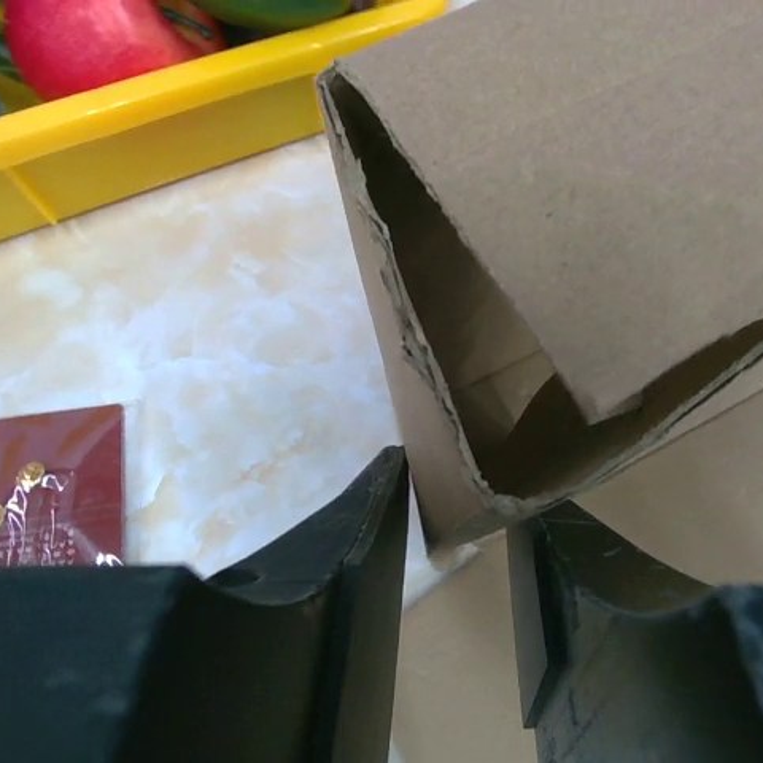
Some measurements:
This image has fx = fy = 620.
Does hugging the left side of the frame give less or more clearance from the small dark-red card at pixel (x=38, y=501) than hugging the right side? Answer: Less.
Which half of the picture would contain the part of the cardboard box at pixel (x=650, y=223), left or right, after a flip that keeps the left and right edges where they are? Answer: Right.
With pixel rows counted downward from the top edge, which has the smaller row number, the small dark-red card at pixel (x=38, y=501) or the red apple at pixel (x=70, y=46)? Answer: The red apple.
Which side of the image has the red apple at pixel (x=70, y=46) in it, right or left? Answer: Left.
After a horizontal flip of this photo, the small dark-red card at pixel (x=38, y=501) would be on which side of the gripper: left or right? Answer: Right.
